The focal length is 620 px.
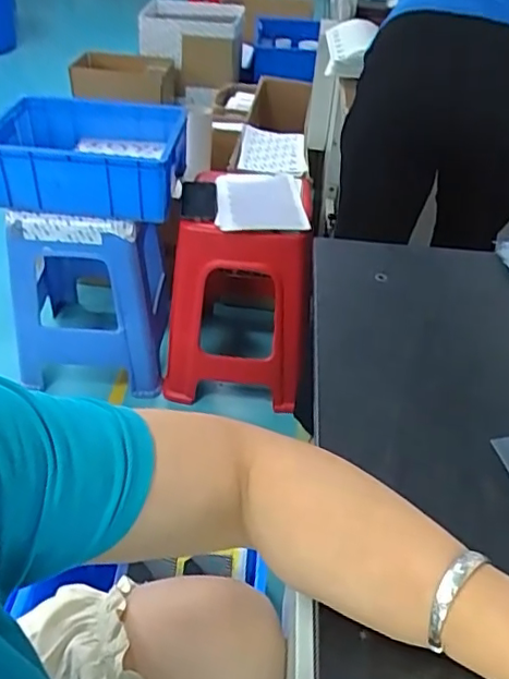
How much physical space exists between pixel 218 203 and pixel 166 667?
40.66 inches

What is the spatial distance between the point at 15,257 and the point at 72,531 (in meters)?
1.113

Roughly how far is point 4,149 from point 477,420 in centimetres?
109.7

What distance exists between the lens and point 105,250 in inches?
50.97

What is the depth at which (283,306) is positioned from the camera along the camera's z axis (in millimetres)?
1296

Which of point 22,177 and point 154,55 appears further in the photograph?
point 154,55

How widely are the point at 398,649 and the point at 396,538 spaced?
65 millimetres

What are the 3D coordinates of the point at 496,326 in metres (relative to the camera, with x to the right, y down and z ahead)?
(0.220, -0.012, 0.574)

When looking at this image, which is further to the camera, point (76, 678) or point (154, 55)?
point (154, 55)

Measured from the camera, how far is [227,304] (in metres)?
1.727

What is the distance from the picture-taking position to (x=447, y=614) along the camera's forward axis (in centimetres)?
33.3

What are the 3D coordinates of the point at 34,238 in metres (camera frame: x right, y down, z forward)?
(-0.461, -0.212, 1.301)

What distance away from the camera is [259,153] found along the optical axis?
162.7 centimetres

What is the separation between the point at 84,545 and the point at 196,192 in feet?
3.747

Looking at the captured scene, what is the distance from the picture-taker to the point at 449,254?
0.668 metres

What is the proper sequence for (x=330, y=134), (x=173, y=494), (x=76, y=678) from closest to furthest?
(x=173, y=494), (x=76, y=678), (x=330, y=134)

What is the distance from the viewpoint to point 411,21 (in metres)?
1.064

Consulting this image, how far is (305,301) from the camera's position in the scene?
48.98 inches

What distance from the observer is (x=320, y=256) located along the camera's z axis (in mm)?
652

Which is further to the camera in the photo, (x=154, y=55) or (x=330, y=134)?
(x=154, y=55)

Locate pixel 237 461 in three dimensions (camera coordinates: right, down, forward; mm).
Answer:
(-11, 77, 392)

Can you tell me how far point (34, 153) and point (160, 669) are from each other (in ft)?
3.484

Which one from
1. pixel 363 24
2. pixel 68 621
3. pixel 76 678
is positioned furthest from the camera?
pixel 363 24
